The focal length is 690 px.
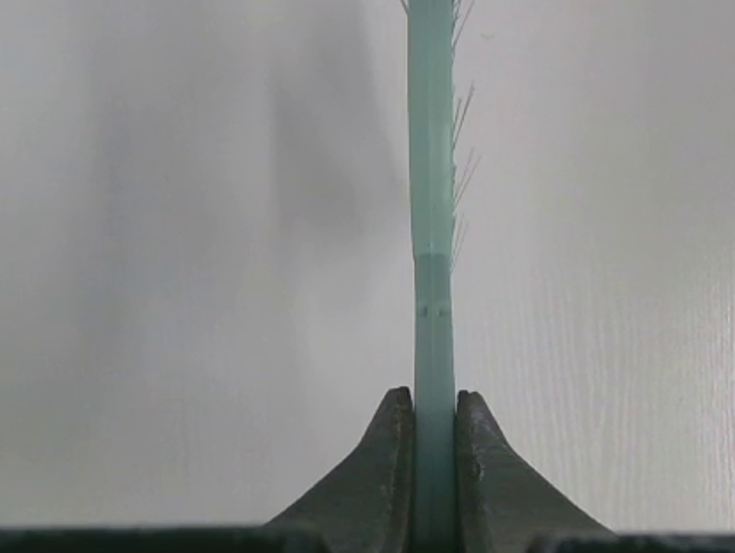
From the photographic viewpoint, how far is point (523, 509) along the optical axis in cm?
8.8

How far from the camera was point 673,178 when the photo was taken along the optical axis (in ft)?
1.052

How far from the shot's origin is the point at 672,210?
320 millimetres

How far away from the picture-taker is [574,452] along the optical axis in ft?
1.069

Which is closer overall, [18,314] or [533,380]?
[533,380]

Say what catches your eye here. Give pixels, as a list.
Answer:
- brush (433, 165)

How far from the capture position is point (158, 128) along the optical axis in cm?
37.2

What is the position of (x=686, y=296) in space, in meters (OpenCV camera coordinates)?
(0.153, 0.009, 0.318)

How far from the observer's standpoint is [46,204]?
383 mm

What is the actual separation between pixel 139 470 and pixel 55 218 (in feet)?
0.452

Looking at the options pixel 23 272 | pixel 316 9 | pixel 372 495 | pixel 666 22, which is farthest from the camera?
pixel 23 272

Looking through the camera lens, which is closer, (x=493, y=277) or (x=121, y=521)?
(x=493, y=277)

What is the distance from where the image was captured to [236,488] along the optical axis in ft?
1.179

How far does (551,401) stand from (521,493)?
9.74 inches

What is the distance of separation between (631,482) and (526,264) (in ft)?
0.389

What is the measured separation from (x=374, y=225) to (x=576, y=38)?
13.3 centimetres

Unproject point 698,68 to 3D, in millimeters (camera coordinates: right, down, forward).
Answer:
(158, -99, 320)

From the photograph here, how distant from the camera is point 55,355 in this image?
38.1 centimetres
